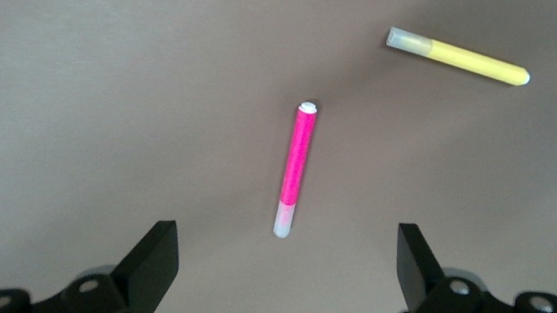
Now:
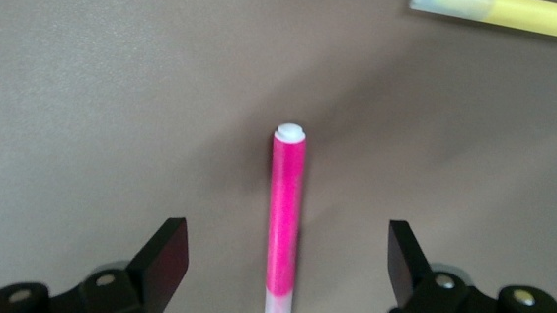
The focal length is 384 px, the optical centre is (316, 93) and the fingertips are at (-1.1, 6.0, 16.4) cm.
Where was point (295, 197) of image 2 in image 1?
[306, 145]
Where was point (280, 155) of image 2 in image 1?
[301, 120]
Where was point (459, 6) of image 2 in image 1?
[414, 47]
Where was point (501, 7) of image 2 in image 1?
[436, 50]
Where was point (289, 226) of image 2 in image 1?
[300, 163]
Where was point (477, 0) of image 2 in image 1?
[423, 45]
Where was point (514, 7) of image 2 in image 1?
[443, 51]
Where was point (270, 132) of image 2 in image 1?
[296, 105]
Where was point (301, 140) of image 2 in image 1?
[314, 112]
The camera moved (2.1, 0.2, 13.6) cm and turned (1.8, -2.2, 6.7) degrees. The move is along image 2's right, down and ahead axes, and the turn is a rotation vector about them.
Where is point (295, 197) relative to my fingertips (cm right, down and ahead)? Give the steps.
Same point in image 1: (306, 145)
Lens distortion: small
Corrected for the turn = (306, 145) rotated by (-1.8, 2.2, -6.7) degrees = (328, 157)
Parallax in y = 157 - 197 = -40 px
Pixels from centre = 157 - 93 = 64 px
Depth = (focal length · move down - pixels from centre · move ahead) / parallax = (384 · 0.2 - 64 · 13.6) / (-40) = (76.8 - 870.4) / (-40) = -793.6 / (-40) = 19.8 cm
Right of the camera = (x - centre x) · depth / focal length = (295 - 316) · 19.8 / 384 = -1.1 cm
Down from the camera = (y - centre y) · depth / focal length = (197 - 93) · 19.8 / 384 = 5.4 cm
From the fingertips = (right, down, depth) - fingertips = (-1.1, 5.4, 19.8) - (-1.1, 6.0, 16.4) = (0.0, -0.6, 3.4) cm
Is that point where the fingertips would close? no
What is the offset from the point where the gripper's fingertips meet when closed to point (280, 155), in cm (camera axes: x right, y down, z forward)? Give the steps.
Same point in image 1: (301, 120)
Lens distortion: small
Corrected for the turn = (301, 120) rotated by (-1.8, 2.2, -6.7) degrees = (320, 133)
Parallax in x = 320 - 280 = 40 px
Pixels from centre = 320 - 316 = 4 px
Depth = (focal length · move right - pixels from centre · move ahead) / parallax = (384 · 2.1 - 4 · 13.6) / 40 = (806.4 - 54.4) / 40 = 752 / 40 = 18.8 cm
Right of the camera = (x - centre x) · depth / focal length = (280 - 316) · 18.8 / 384 = -1.8 cm
Down from the camera = (y - centre y) · depth / focal length = (155 - 93) · 18.8 / 384 = 3.0 cm
From the fingertips = (right, down, depth) - fingertips = (-1.8, 3.0, 18.8) - (-1.1, 6.0, 16.4) = (-0.7, -3.0, 2.4) cm
Is that point where the fingertips would close? no
